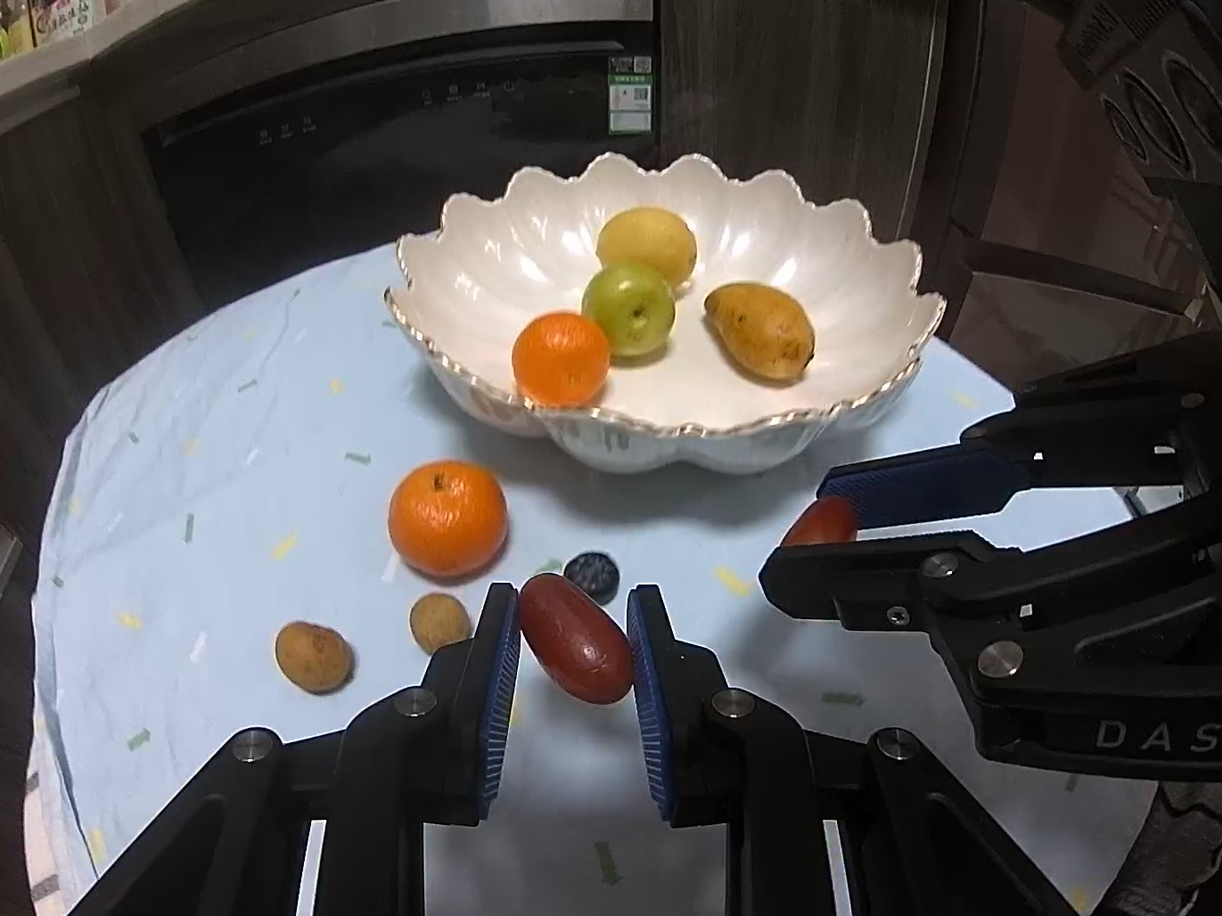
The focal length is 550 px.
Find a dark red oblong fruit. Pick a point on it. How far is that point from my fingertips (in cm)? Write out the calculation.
Where the fingertips would meet: at (572, 603), depth ≈ 13.1 cm
Dark red oblong fruit: at (567, 629), depth ≈ 10.9 cm
Forward = object depth - fingertip depth = 10.9 - 13.1 = -2.2 cm
Right of the fingertips ≈ -0.1 cm
Down from the fingertips ≈ 0.0 cm
Distance = √(forward² + right² + down²) = √((-2.2)² + (-0.1)² + 0.0²) = 2.2 cm
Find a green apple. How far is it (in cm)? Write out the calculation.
Position in the image: (631, 299)
Opposite edges: (604, 269), (660, 346)
Apparent span = √((660 - 604)² + (346 - 269)²) = 95 px
Physical span ≈ 4.8 cm
Depth = focal length × physical span / apparent span = 550 × 4.8 / 95 = 27.8 cm
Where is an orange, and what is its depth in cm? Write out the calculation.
Position in the image: (447, 521)
Opposite edges: (388, 519), (507, 519)
Apparent span = 507 - 388 = 119 px
Physical span ≈ 4.5 cm
Depth = focal length × physical span / apparent span = 550 × 4.5 / 119 = 20.8 cm
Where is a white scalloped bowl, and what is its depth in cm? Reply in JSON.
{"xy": [507, 259], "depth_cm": 32.7}
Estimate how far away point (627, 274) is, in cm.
26.1
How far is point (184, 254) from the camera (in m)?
0.530
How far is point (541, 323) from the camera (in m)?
0.240
